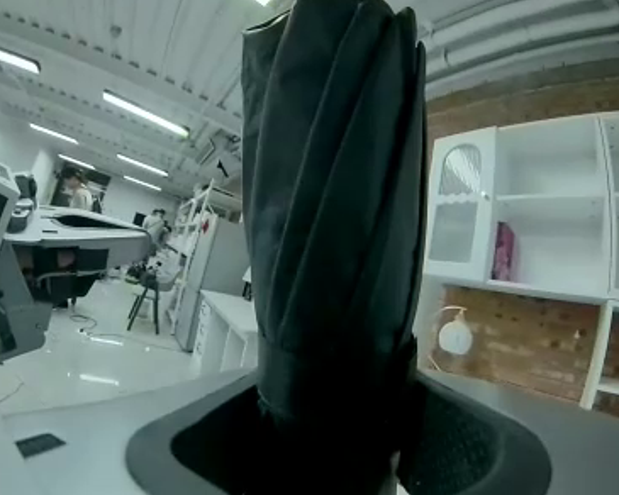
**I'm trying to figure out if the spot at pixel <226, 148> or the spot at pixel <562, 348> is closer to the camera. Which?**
the spot at pixel <562, 348>

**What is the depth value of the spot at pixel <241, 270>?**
around 9 feet

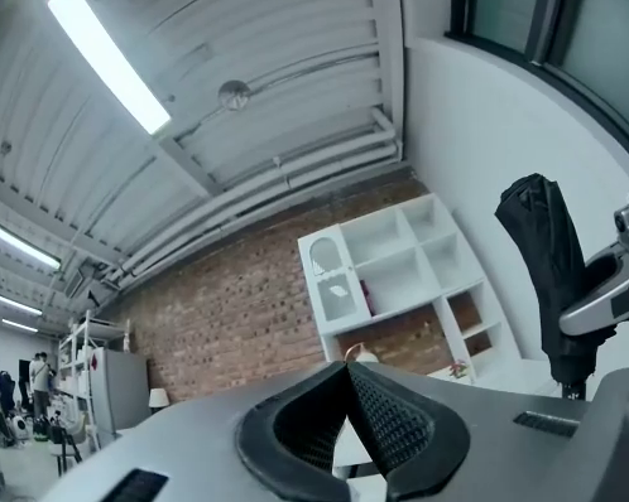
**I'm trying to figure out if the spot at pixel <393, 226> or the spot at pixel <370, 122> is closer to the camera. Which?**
the spot at pixel <393, 226>

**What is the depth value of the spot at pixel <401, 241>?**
around 4 feet

